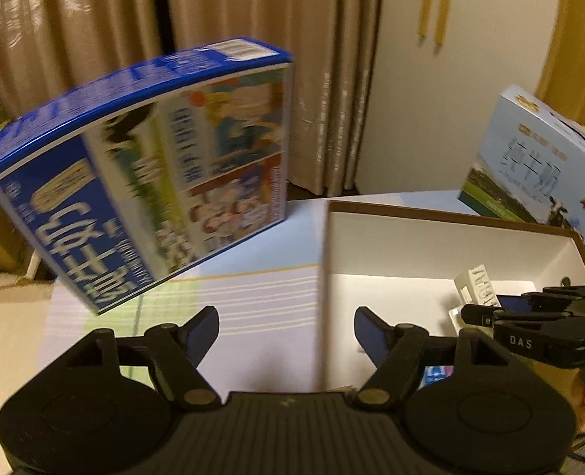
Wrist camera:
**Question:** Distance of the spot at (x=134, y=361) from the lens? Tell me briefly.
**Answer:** Somewhere near 8.4 centimetres.

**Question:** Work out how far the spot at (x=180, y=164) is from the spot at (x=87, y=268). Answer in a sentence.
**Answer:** The distance is about 14.2 centimetres.

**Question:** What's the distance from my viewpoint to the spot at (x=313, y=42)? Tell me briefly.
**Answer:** 96.5 centimetres.

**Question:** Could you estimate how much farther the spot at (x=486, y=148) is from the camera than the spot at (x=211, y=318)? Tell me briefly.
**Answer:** Around 22.9 centimetres deeper.

